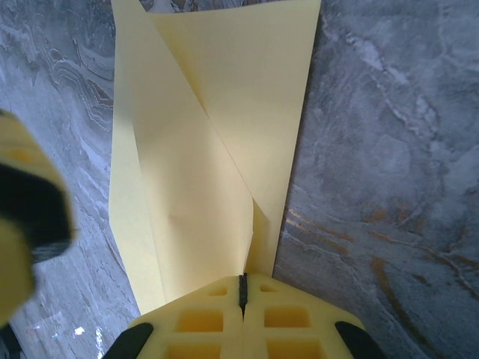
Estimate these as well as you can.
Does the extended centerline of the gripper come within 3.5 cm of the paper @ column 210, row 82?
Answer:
No
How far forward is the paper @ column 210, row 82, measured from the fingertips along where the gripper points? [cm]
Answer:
2.9 cm
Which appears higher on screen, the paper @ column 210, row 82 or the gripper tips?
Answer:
The paper @ column 210, row 82
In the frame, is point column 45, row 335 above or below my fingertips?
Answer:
Below
